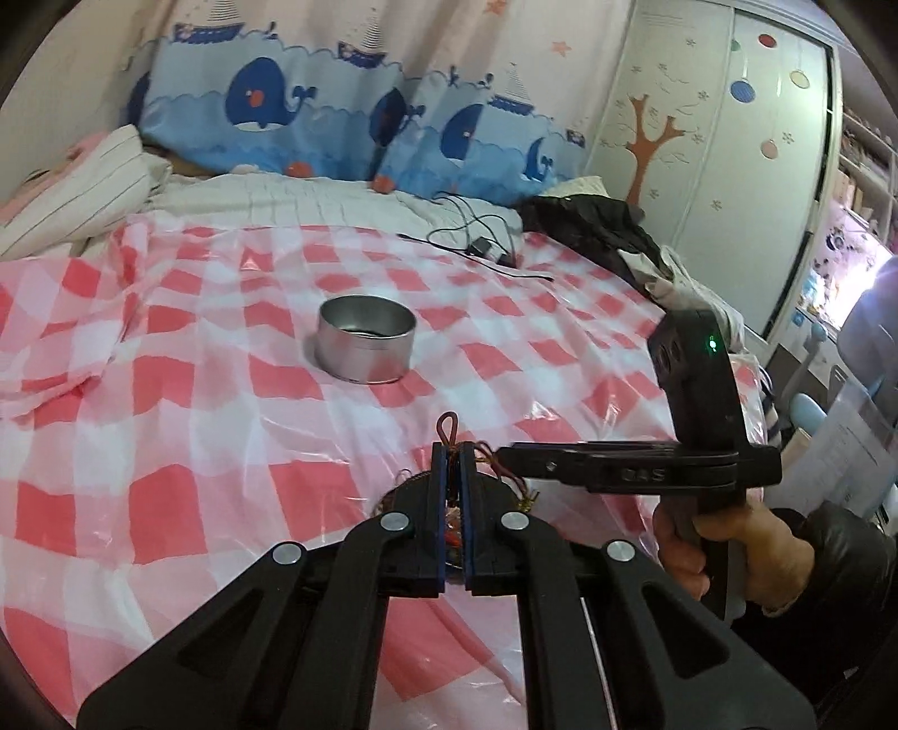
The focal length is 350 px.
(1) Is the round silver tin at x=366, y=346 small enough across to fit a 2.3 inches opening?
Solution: No.
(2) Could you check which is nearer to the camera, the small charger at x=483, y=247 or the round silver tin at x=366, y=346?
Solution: The round silver tin.
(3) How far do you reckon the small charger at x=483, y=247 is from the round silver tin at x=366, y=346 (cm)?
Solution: 64.1 centimetres.
